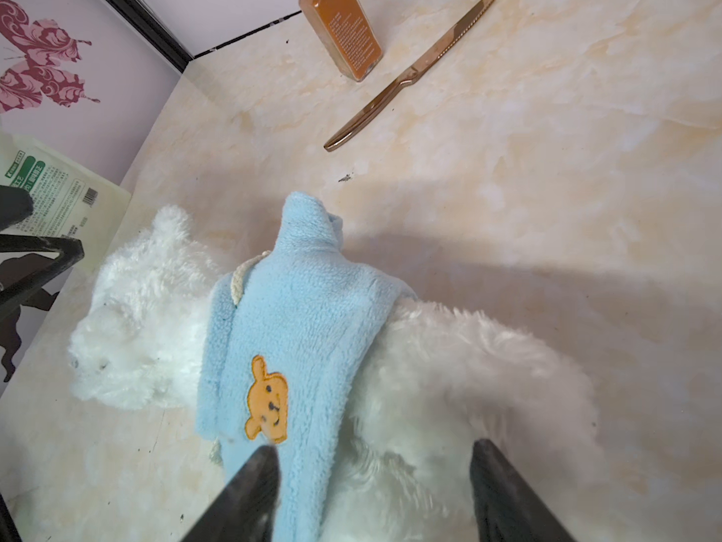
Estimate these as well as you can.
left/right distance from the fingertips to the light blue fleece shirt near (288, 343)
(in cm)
Looks like 3.3 centimetres to the left.
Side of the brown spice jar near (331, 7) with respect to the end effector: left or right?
Confirmed: left.
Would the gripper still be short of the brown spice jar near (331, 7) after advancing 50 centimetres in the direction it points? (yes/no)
no
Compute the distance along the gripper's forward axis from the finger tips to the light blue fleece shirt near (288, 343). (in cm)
Estimated 4.7 centimetres.
